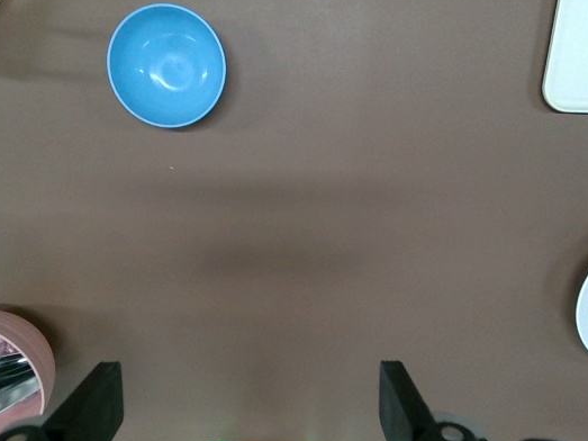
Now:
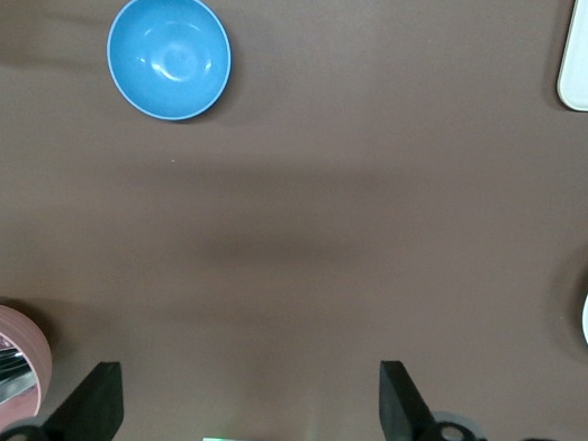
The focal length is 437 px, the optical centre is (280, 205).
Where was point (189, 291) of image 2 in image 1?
[189, 296]
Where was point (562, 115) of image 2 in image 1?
[549, 117]
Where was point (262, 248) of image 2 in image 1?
[260, 251]
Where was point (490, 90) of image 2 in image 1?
[478, 94]
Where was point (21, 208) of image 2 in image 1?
[25, 216]
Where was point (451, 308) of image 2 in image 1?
[447, 308]
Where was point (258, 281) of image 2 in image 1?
[256, 285]
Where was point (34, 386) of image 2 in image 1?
[37, 392]
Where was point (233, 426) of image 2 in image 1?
[234, 431]
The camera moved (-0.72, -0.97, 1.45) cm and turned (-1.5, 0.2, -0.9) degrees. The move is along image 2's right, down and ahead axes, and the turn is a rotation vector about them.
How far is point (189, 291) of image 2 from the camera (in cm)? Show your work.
Match in image 1: (189, 296)
Lens distortion: small
Corrected for the turn = (189, 296) rotated by (1.5, -0.2, 0.9) degrees = (187, 283)
Parallax in y = 283 - 291 = -8 px, too small to triangulate
Depth by eye ≈ 60.6 cm
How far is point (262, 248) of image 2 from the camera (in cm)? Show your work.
Match in image 1: (260, 251)
Lens distortion: small
Corrected for the turn = (260, 251) rotated by (1.5, -0.2, 0.9) degrees = (258, 239)
Parallax in y = 239 - 248 = -9 px, too small to triangulate
Depth by eye ≈ 58.6 cm
